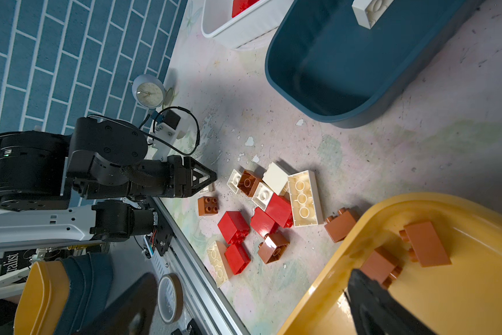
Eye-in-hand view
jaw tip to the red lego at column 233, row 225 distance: 22.1 centimeters
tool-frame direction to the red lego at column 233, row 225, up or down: down
